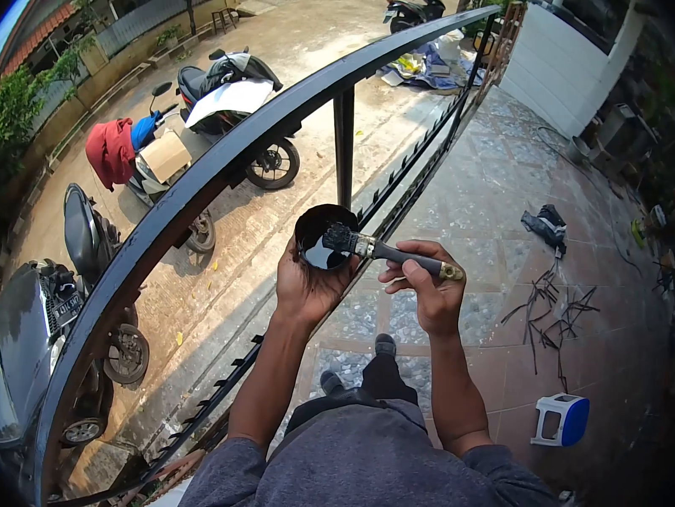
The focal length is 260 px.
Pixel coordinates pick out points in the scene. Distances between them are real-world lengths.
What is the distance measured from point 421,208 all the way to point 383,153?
63.0cm

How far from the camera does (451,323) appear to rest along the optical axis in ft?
0.919

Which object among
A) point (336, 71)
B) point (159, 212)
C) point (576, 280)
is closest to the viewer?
point (159, 212)

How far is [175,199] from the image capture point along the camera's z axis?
234 mm

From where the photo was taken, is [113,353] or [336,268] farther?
[113,353]

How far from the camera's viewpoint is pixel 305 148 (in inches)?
82.73

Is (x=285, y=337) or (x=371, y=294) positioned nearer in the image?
(x=285, y=337)

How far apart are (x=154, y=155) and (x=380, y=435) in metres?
1.618

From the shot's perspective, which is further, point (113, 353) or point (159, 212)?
point (113, 353)

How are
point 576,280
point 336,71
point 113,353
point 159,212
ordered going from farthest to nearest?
1. point 113,353
2. point 576,280
3. point 336,71
4. point 159,212

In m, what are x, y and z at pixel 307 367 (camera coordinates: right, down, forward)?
(-0.169, 0.645, 1.362)

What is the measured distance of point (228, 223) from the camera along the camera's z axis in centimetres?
189.3

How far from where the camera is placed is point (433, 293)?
0.265m

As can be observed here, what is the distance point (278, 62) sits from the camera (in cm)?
253.2

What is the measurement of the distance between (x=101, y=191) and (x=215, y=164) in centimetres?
316.5

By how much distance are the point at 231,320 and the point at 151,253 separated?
4.916ft

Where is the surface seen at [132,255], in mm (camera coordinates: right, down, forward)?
(-214, 4, 210)

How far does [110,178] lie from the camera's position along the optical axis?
3.566 feet

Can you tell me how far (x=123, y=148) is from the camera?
41.59 inches

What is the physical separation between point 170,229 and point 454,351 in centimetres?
36.0

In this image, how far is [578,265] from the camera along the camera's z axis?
49.65 inches

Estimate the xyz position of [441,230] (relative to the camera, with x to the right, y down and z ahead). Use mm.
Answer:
(684, -151, 1617)

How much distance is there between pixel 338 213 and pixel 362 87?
267.2cm
